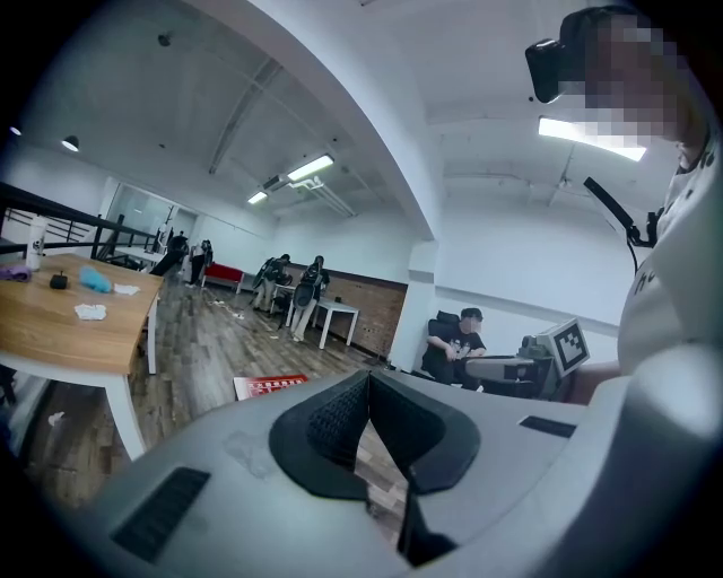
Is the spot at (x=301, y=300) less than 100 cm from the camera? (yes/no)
no
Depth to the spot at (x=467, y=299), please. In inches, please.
91.5 in
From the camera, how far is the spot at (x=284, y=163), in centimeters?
311.2 cm
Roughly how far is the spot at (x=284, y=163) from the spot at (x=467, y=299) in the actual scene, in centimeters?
453.7 cm
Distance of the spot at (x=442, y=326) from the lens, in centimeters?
209.8 cm
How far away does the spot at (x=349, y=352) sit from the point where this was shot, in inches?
115.3 in
